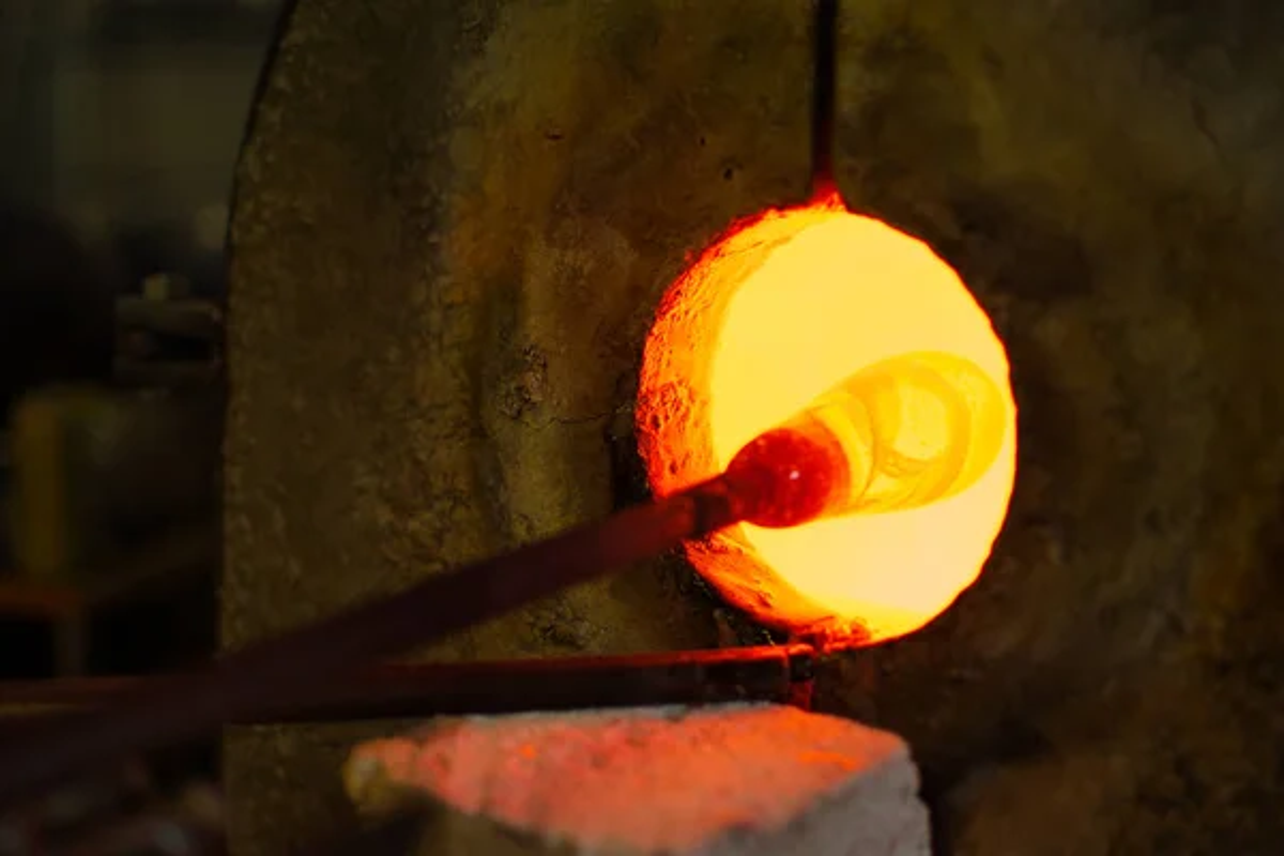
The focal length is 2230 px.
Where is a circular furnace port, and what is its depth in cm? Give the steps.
Position in the image: (775, 369)
Edges: (767, 215), (878, 638)
Size in pixels = sqrt((878 - 767)**2 + (638 - 215)**2) = 437 px
True size ~ 24.0 cm
Depth = focal length * true size / size in pixels = 2230 * 24.0 / 437 = 122.5 cm
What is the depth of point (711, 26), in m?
1.040
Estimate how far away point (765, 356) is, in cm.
126.7
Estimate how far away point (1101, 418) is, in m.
0.953
